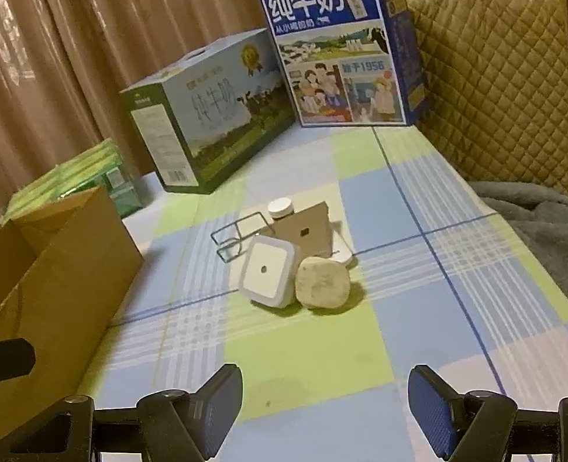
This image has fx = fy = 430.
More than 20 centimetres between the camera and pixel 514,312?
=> yep
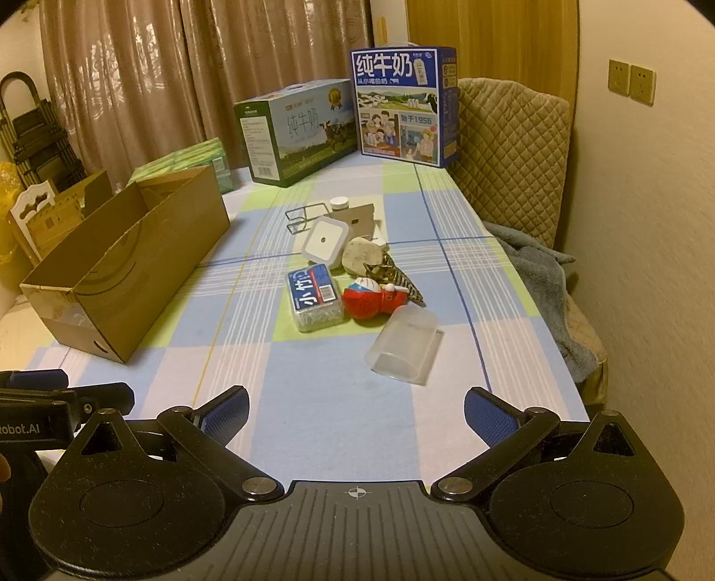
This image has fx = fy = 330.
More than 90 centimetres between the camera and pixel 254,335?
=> nope
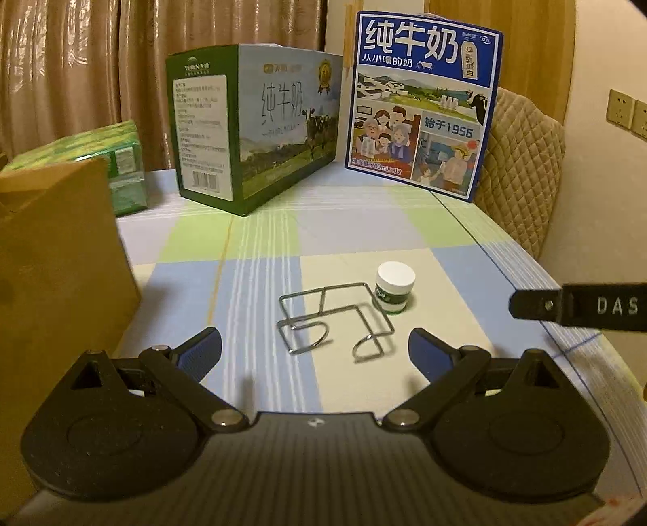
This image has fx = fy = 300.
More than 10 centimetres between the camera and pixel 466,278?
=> yep
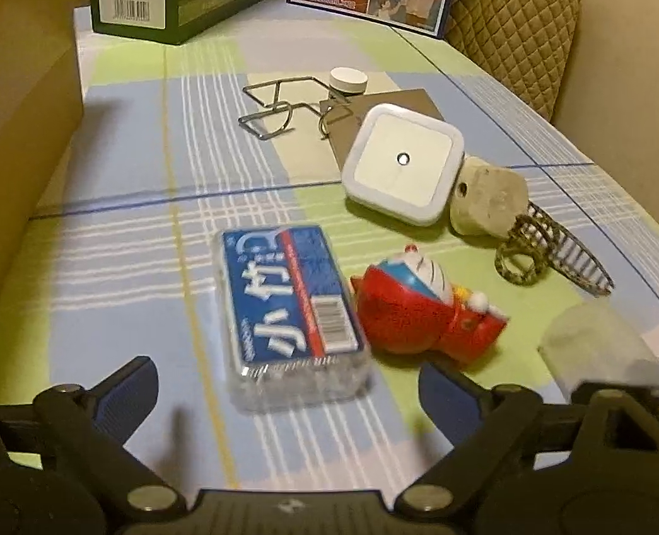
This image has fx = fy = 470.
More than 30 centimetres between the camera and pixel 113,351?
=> nope
